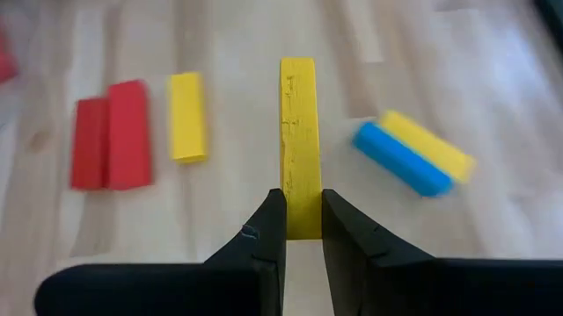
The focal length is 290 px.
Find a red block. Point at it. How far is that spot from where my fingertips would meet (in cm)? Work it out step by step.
Where the fingertips would meet: at (308, 204), depth ≈ 10.9 cm
Red block: at (129, 141), depth ≈ 22.3 cm
Forward = object depth - fingertip depth = 22.3 - 10.9 = 11.4 cm
Right of the fingertips ≈ -12.9 cm
Down from the fingertips ≈ -2.9 cm
Distance = √(forward² + right² + down²) = √(11.4² + (-12.9)² + (-2.9)²) = 17.5 cm
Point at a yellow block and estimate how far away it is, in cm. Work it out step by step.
Pixel: (300, 159)
Edges: (281, 148), (319, 148)
Span in the image = 319 - 281 = 38 px
Physical span ≈ 1.5 cm
Distance = focal length · physical span / span in the image = 290 · 1.5 / 38 = 11.4 cm
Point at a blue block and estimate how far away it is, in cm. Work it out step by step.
Pixel: (427, 179)
Edges: (358, 131), (445, 193)
Span in the image = √((445 - 358)² + (193 - 131)²) = 107 px
Physical span ≈ 7.7 cm
Distance = focal length · physical span / span in the image = 290 · 7.7 / 107 = 20.9 cm
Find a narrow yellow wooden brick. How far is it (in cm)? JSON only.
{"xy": [450, 161], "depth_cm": 21.5}
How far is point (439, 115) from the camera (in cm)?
24.8
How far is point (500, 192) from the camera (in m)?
0.226
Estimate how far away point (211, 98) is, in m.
0.252
